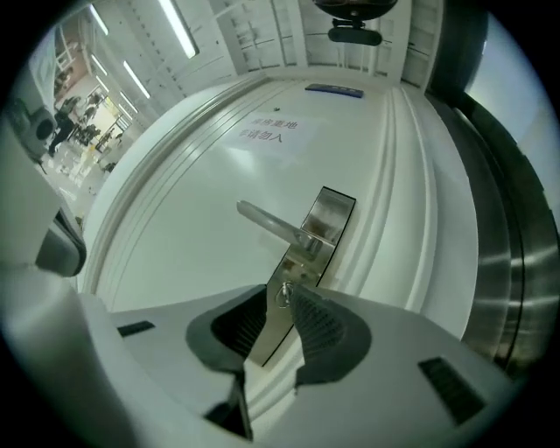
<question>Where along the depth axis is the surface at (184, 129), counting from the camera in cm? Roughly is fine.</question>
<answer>The camera sees the surface at (184, 129) at a depth of 50 cm.</answer>
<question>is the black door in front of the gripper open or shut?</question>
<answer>The door is white, and looks shut.</answer>
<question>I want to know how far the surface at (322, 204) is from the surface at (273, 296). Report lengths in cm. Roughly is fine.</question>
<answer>The real-world distance between the surface at (322, 204) and the surface at (273, 296) is approximately 17 cm.</answer>
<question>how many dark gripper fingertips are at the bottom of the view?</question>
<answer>There are two dark gripper fingertips.</answer>
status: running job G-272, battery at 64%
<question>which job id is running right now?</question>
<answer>The running job is G-272.</answer>
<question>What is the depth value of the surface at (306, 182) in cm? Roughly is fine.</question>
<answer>The z-distance from the camera to the surface at (306, 182) is 26 cm.</answer>
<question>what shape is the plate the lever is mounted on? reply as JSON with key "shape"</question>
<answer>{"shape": "rectangle"}</answer>
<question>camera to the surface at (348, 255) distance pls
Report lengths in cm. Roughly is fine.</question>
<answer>From the viewpoint of this photo, the surface at (348, 255) is 17 cm away.</answer>
